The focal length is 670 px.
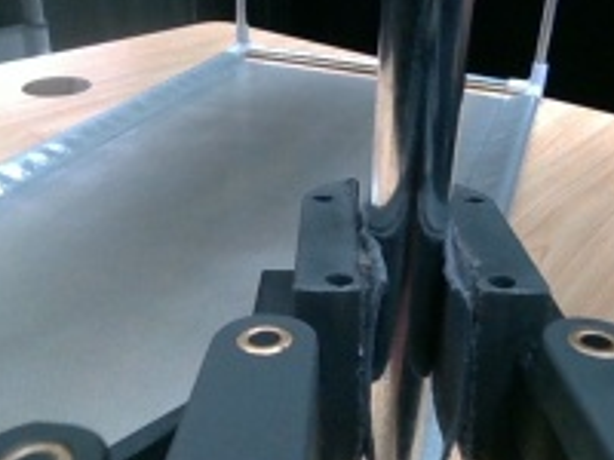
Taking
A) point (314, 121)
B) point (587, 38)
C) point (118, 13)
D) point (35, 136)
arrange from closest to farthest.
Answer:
point (35, 136) < point (314, 121) < point (587, 38) < point (118, 13)

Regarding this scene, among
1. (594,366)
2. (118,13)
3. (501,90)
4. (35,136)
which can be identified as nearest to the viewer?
(594,366)

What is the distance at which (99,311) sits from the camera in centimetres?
27.0

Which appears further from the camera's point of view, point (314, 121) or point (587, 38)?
point (587, 38)

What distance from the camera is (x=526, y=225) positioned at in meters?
0.34

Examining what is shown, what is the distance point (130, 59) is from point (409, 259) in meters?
0.54

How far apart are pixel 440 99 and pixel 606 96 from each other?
1.14m

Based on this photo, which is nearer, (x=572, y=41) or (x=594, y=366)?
(x=594, y=366)

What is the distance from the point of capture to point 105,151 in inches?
16.04

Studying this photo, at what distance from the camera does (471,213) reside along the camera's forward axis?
97 mm

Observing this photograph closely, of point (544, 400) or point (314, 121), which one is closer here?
point (544, 400)

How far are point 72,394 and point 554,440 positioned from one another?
195mm

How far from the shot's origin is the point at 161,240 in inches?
12.56

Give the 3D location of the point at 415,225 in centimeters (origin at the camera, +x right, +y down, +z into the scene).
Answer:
(1.4, -0.1, 8.6)

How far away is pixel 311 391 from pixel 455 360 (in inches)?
1.00

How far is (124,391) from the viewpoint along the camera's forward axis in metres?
0.23

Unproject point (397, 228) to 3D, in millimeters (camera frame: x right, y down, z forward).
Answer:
(12, 0, 87)

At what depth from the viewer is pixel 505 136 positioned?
45.0cm

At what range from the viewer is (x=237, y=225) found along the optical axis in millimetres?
333

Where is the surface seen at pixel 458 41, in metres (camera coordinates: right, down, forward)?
(0.018, -0.022, 0.077)

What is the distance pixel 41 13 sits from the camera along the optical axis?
168.0 cm

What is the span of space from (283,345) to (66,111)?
1.432 ft
